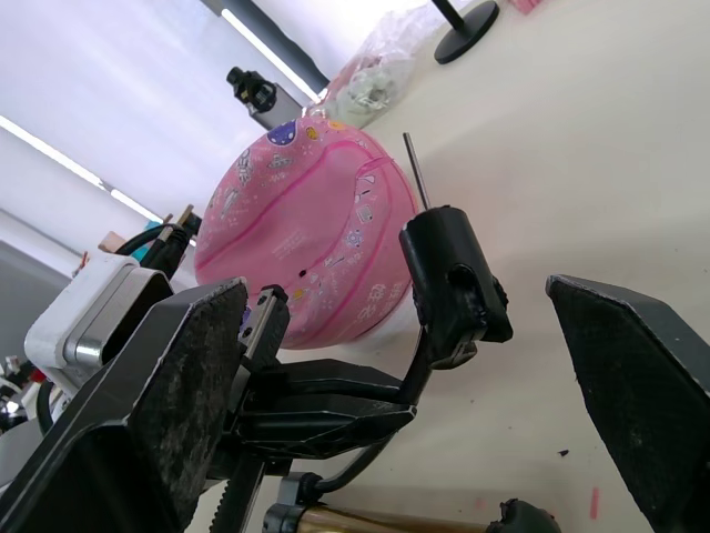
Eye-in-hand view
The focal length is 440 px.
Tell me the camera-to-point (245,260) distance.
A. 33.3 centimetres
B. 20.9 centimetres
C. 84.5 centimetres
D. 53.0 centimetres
A
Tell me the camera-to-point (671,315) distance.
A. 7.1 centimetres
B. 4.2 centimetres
A
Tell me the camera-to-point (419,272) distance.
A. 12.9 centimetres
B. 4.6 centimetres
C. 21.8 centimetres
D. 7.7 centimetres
A
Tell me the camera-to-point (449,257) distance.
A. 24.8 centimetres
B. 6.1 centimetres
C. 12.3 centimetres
C
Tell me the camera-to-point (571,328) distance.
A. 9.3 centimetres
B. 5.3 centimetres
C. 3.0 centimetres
A
